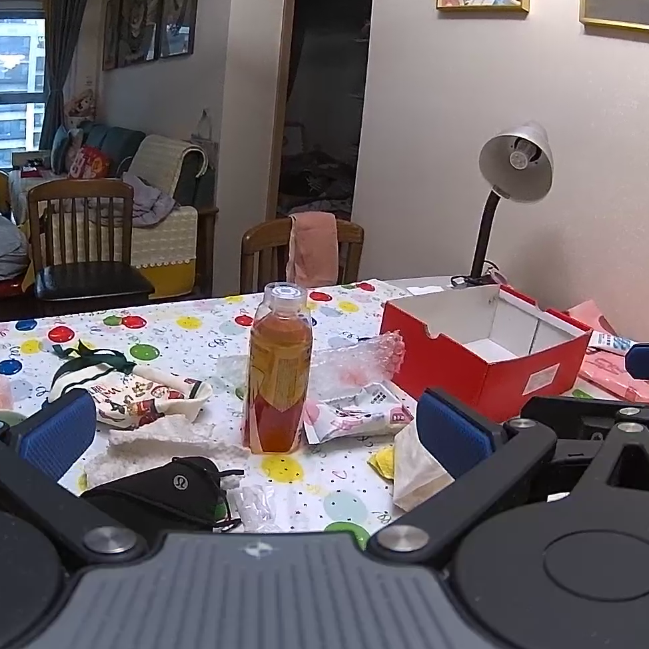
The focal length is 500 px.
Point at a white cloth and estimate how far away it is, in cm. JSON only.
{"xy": [162, 440], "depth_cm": 44.2}
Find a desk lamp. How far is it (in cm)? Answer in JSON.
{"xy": [512, 176], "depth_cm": 80.8}
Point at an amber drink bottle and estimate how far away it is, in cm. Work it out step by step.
Position in the image: (277, 370)
Opposite edges: (247, 366), (310, 370)
Size in pixels = √((310 − 247)² + (370 − 366)²) = 63 px
Actual size ≈ 6.5 cm
Distance = focal length × actual size ÷ size in pixels = 500 × 6.5 ÷ 63 = 51.6 cm
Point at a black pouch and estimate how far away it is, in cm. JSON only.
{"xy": [162, 490], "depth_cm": 38.3}
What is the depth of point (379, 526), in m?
0.425
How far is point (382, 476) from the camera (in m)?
0.496
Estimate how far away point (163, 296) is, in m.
2.294
